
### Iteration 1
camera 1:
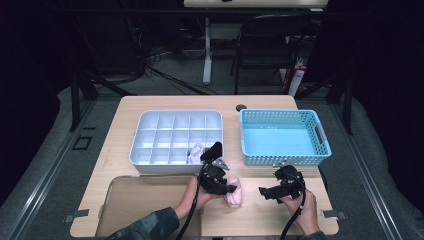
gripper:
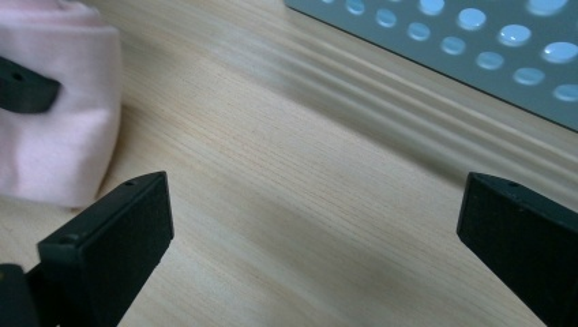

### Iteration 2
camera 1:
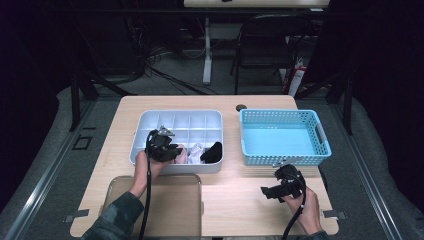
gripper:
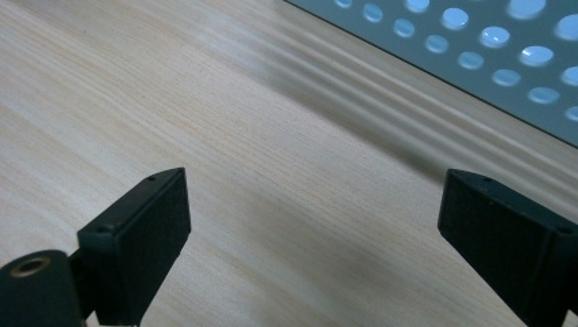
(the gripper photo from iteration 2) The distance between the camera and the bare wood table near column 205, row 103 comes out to 14.8 centimeters.
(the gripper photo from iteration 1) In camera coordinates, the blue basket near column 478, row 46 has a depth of 11.5 centimeters.
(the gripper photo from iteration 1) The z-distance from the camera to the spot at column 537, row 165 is 12.7 centimeters.
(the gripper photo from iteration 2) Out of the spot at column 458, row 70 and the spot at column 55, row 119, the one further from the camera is the spot at column 55, row 119.
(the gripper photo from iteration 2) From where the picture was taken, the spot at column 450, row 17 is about 10.7 centimeters away.
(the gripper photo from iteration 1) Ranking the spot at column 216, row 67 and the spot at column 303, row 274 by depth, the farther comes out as the spot at column 216, row 67.
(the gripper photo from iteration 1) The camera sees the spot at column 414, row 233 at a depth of 12.6 centimeters.
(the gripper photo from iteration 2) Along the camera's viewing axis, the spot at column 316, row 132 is 14.1 centimeters out.
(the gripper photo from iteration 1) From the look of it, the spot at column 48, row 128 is 13.1 centimeters from the camera.
